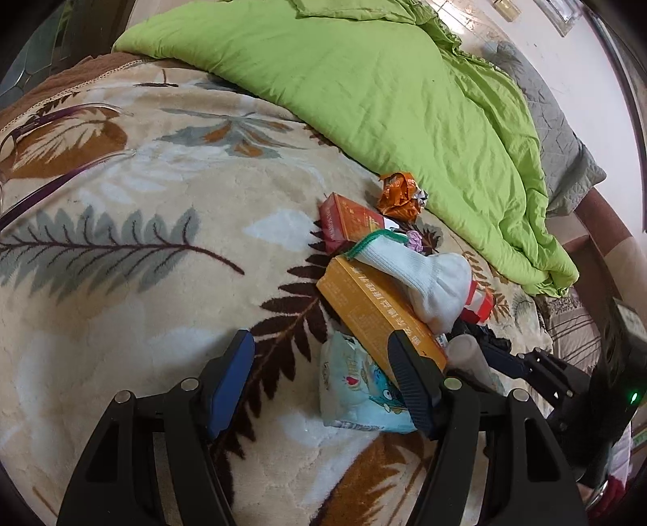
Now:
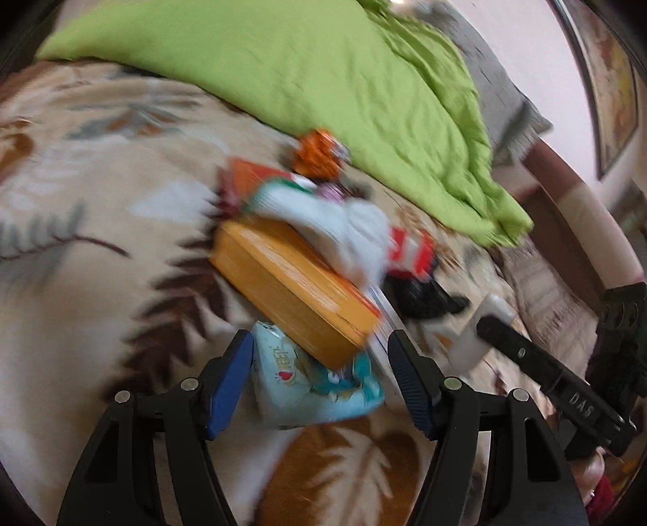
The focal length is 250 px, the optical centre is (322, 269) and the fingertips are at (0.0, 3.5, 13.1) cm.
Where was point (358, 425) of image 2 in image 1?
[413, 446]
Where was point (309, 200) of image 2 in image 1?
[404, 253]
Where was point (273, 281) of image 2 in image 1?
[375, 312]
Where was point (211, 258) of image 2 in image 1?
[319, 285]
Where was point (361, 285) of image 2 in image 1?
[436, 332]
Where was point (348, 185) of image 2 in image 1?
[422, 228]
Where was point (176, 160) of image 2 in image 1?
[282, 186]
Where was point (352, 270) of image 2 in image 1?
[431, 319]
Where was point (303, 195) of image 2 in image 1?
[400, 248]
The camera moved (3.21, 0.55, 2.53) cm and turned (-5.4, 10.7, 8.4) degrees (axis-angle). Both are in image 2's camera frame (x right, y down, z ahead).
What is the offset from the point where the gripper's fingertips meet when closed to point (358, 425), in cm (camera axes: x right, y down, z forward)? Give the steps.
Same point in image 1: (413, 446)
Lens distortion: too large to triangulate
Depth by eye ≈ 13.3 cm
Right of the camera ≈ 2.3 cm
Down from the camera ≈ 9.7 cm
From the fingertips = (right, down, depth) - fingertips = (2.3, 9.7, 13.3) - (0.0, 3.5, 13.1) = (2.3, 6.2, 0.2) cm
If I closed now, would that point be between the fingertips? no
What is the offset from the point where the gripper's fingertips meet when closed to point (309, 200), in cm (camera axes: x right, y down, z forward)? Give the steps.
Same point in image 1: (404, 253)
Lens distortion: too large to triangulate
Depth by eye ≈ 13.9 cm
Right of the camera ≈ -0.7 cm
Down from the camera ≈ -4.0 cm
From the fingertips = (right, down, depth) - fingertips = (-0.7, -4.0, 13.9) - (0.0, 3.5, 13.1) = (-0.7, -7.5, 0.8) cm
If I closed now, would that point be between the fingertips? no
